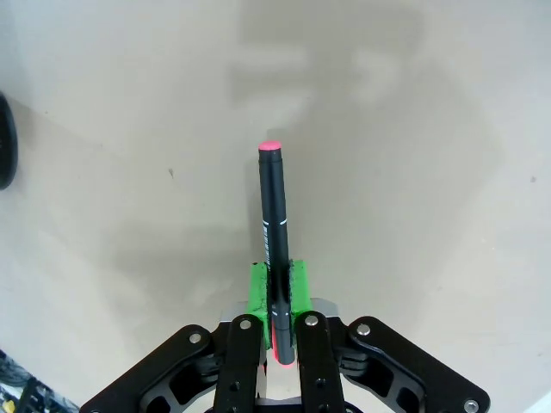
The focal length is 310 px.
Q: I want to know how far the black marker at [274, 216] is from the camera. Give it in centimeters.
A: about 12.6 cm
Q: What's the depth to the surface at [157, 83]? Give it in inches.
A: about 5.1 in
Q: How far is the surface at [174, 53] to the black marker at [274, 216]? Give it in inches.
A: about 3.4 in
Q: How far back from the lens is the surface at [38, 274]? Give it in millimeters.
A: about 195 mm
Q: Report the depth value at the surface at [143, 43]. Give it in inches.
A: about 4.8 in
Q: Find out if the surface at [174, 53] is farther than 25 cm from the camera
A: nope
